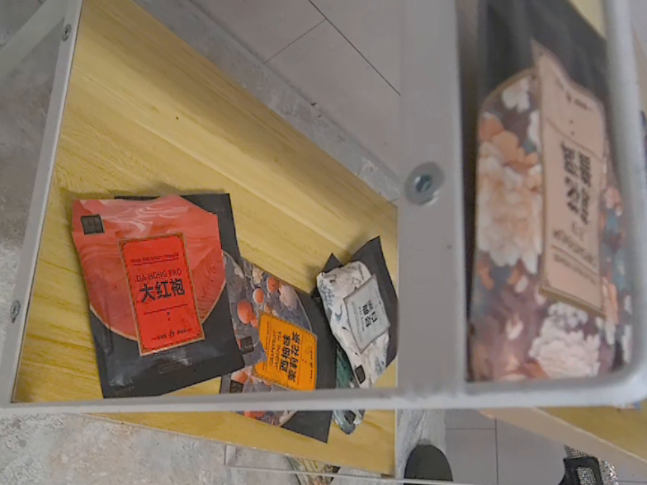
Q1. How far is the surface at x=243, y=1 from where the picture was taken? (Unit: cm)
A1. 59.3

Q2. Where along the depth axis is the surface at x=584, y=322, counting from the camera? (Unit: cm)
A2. 12.1

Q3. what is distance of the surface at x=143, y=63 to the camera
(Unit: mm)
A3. 274

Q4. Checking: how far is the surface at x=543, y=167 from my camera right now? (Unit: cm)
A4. 11.9

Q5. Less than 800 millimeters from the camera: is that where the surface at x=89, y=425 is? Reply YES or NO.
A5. YES

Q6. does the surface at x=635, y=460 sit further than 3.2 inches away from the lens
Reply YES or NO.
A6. YES

